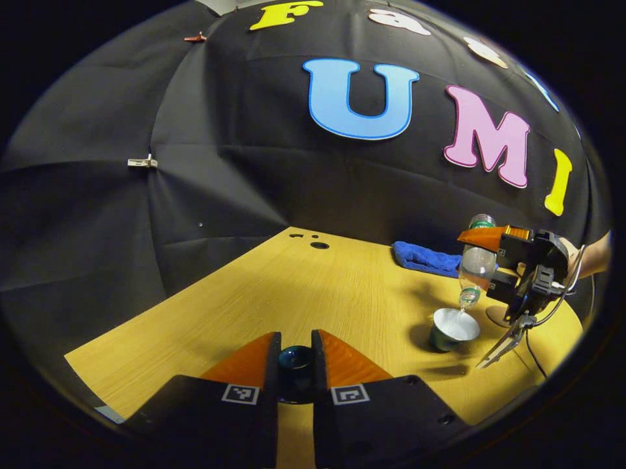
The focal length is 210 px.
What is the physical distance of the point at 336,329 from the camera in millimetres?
261

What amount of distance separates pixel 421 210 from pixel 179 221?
77.0 centimetres

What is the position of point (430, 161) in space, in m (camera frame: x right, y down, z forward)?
(0.340, -0.237, 0.498)

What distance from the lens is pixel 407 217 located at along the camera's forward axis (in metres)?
0.602

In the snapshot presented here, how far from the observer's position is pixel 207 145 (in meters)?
0.575

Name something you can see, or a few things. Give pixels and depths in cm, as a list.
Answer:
- teacup lid [295,359]: 10.5 cm

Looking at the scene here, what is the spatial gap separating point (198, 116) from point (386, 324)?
31.98 inches

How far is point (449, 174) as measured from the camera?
1.624ft

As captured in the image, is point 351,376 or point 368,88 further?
point 368,88

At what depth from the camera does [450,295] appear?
15.06 inches

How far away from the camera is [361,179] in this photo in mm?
585

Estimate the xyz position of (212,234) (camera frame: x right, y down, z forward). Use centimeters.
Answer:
(-36.0, -0.3, 68.6)

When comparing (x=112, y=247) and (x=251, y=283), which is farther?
(x=112, y=247)

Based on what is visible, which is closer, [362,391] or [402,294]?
[362,391]

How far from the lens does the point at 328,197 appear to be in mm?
643

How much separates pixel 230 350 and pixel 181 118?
72.4 centimetres

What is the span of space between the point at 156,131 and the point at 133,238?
384 millimetres

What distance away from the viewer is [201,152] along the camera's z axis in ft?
1.859
